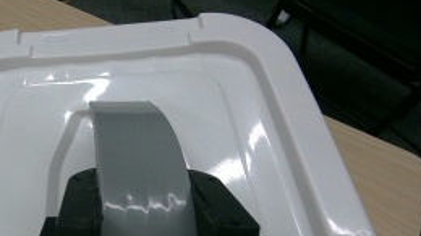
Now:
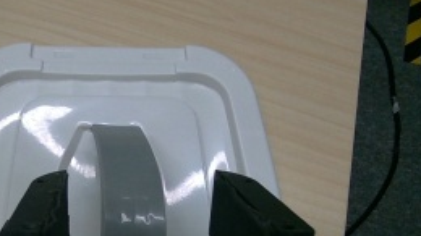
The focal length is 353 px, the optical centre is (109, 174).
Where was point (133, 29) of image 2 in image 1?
out of view
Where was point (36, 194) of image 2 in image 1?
on the gripper
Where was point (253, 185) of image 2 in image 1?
on the gripper
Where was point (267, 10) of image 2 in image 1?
out of view
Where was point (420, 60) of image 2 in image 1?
out of view
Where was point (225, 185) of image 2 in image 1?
on the gripper
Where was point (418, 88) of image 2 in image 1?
out of view
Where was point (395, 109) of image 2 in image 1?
out of view
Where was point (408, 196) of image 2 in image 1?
out of view
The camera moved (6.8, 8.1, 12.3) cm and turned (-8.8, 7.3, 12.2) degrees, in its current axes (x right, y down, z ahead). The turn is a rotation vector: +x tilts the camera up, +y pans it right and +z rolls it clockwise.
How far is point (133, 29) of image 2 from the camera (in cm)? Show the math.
Same point in image 1: out of view, so can't triangulate
Depth by eye ≈ 23.0 cm
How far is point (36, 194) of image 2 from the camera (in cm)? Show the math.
Same point in image 1: it moves with the camera, so can't triangulate
Depth by eye ≈ 8.9 cm
